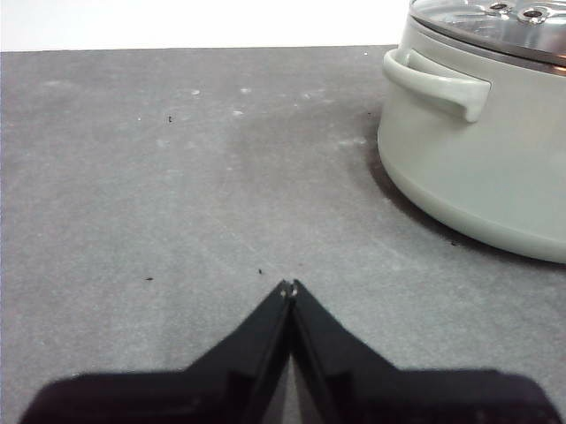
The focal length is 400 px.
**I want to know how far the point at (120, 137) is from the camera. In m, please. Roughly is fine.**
0.42 m

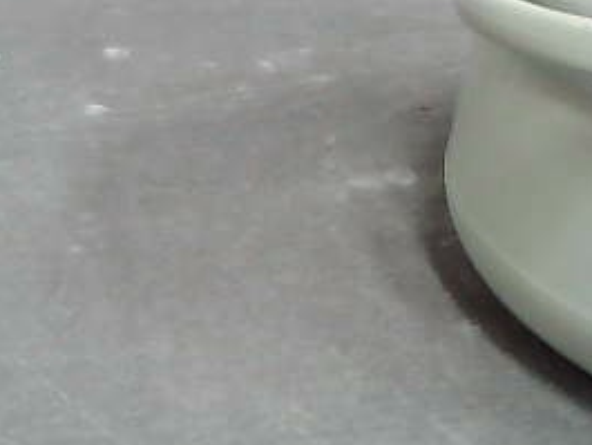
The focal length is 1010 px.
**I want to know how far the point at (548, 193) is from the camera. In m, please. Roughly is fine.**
0.30 m

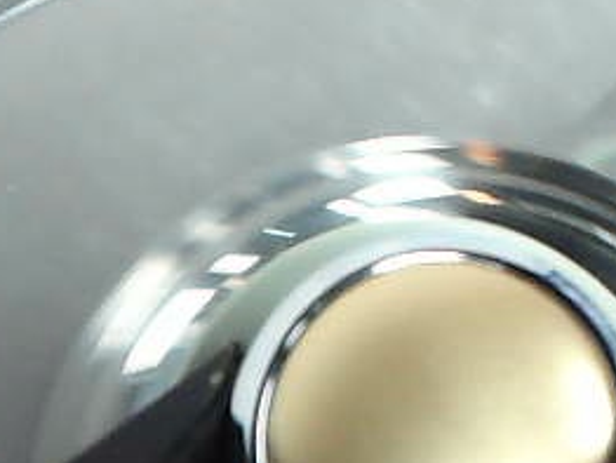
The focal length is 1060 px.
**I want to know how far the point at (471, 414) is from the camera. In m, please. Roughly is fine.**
0.11 m

